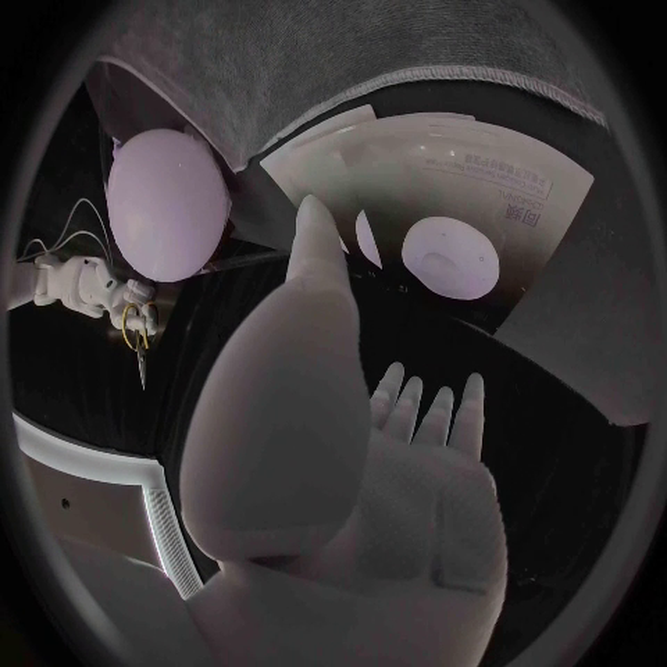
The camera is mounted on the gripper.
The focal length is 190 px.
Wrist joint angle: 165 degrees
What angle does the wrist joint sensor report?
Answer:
165 degrees
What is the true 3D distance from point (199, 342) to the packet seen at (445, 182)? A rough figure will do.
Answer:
145 cm or so.
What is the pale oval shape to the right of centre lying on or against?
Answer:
It is on a flat packet with printed writing.
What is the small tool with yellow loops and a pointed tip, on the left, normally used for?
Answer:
Cutting things
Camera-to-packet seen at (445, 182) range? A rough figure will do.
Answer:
It's 9 cm away.
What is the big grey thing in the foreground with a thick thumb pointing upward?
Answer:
It is a hand, probably the robot's.
